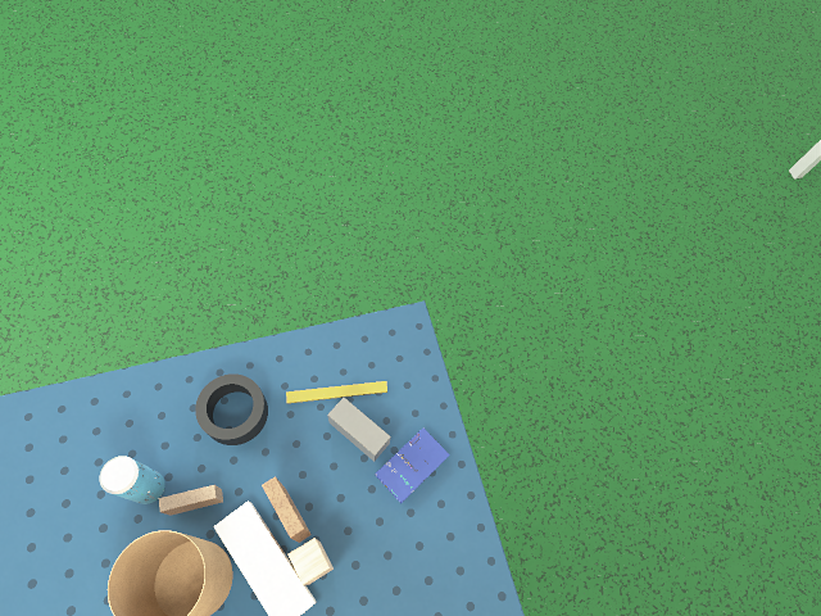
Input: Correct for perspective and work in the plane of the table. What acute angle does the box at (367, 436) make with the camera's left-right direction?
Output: 39°
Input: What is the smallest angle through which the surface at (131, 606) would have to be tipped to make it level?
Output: 89°
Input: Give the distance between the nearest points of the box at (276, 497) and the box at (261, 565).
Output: 0.026 meters
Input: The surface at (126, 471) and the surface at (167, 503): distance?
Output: 0.095 meters
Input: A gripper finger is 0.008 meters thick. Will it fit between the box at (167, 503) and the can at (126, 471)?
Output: yes
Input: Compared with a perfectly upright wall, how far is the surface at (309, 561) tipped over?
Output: 90°
